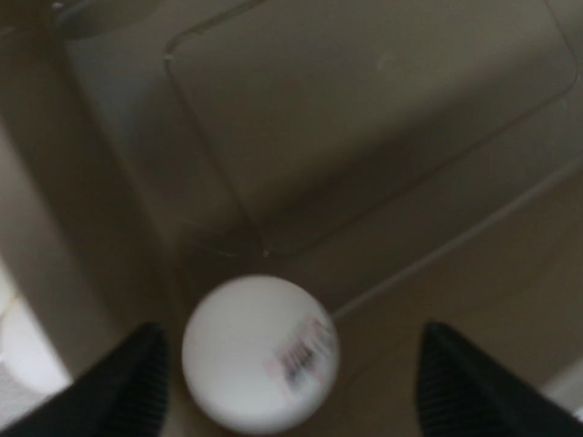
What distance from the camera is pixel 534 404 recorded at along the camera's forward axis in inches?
3.27

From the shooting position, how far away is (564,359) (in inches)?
6.65

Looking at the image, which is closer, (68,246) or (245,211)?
(68,246)

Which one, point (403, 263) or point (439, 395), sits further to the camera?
point (403, 263)

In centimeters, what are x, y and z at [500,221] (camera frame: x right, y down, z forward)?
(9.4, 0.2, 25.0)

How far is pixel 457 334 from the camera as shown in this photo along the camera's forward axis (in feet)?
0.357

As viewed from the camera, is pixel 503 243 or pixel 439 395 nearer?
pixel 439 395

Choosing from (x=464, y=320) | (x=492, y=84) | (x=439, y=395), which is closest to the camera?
(x=439, y=395)

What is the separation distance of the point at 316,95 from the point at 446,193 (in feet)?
0.239

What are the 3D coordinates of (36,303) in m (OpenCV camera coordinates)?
(-0.056, 0.019, 0.119)

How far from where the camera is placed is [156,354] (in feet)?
0.346

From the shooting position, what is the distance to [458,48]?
0.251 meters

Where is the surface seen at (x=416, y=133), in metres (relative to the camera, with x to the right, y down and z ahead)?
(0.055, -0.038, 0.243)

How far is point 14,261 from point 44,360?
0.331 ft

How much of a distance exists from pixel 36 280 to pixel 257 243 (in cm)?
11.0

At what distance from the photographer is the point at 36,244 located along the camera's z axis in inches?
4.73

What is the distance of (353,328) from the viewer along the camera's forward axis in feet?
0.738

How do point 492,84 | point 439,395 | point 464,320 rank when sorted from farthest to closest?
point 492,84 → point 464,320 → point 439,395

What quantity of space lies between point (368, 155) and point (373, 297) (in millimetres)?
61

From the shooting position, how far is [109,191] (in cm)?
19.3

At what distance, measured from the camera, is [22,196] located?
0.120 m

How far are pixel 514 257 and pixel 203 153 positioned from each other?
0.133 m
